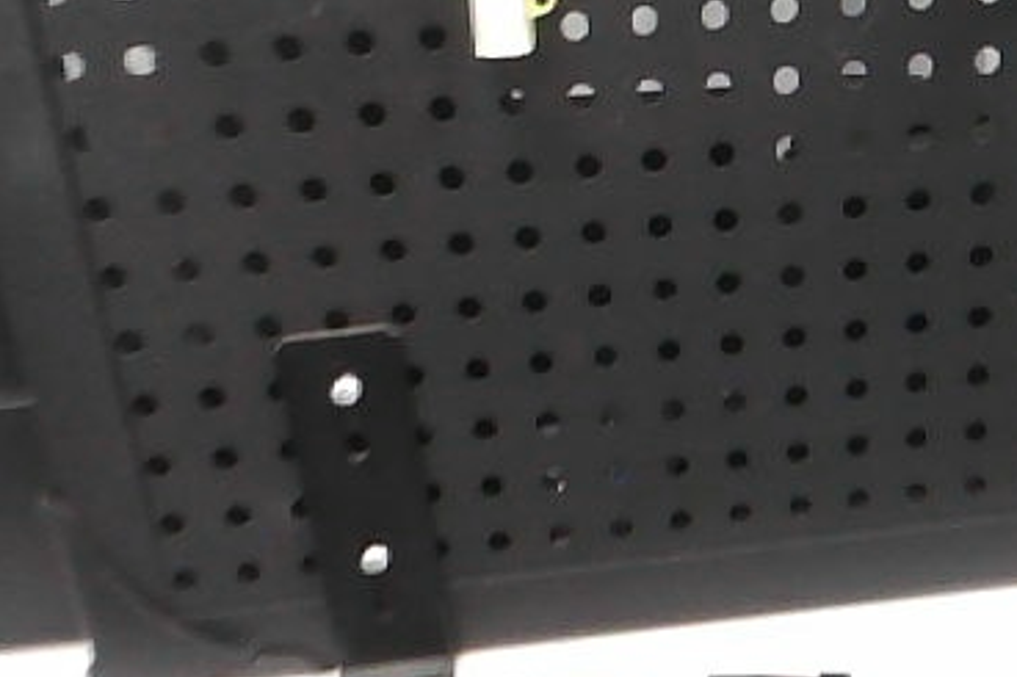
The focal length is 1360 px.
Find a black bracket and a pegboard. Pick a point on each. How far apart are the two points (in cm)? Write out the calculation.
Black bracket: at (344, 379), depth ≈ 33.2 cm
Pegboard: at (841, 241), depth ≈ 33.5 cm
Gap across the image ≈ 12.6 cm
Depth gap = 33.5 - 33.2 = 0.3 cm
Straight-line distance = sqrt(gap across the image^2 + depth gap^2) = sqrt(12.6^2 + 0.3^2) = 12.6 cm
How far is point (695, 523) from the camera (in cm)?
36.1
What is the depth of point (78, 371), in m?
0.327
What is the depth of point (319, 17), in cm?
30.2
